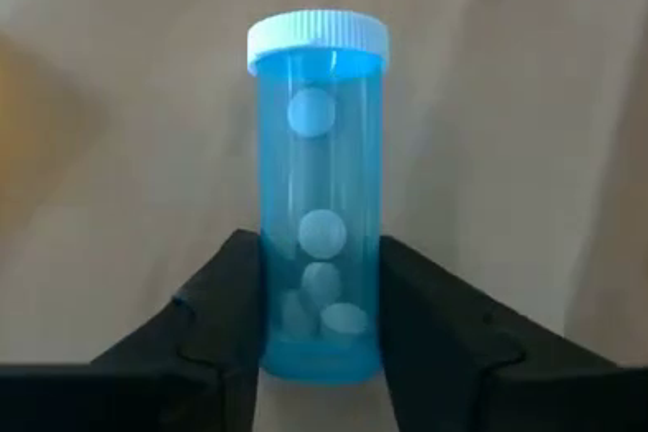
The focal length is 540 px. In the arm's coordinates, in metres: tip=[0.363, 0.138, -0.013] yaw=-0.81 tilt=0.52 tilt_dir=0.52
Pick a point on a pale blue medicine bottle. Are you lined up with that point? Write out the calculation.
Pale blue medicine bottle: pixel (317, 180)
Spot straight below the gripper: (326, 260)
Gap right in the image ≈ -0.006 m
Gap up in the image ≈ 0.014 m
Image right, in the arm's axes = (cos(yaw), sin(yaw)) = (cos(-0.81), sin(-0.81)) = (0.689, -0.724)
Image up, in the arm's axes = (-sin(yaw), cos(yaw)) = (0.724, 0.689)
Move = gap right × image right + gap up × image up = -0.006 × (0.689, -0.724) + 0.014 × (0.724, 0.689) = (0.006, 0.014) m
New position = tip + move = (0.363, 0.138) + (0.006, 0.014) = (0.369, 0.152) m
Distance to move = √(0.006² + 0.014²) = 0.015 m
Lined up (within 0.02 m)? 0.015 < 0.02, so yes
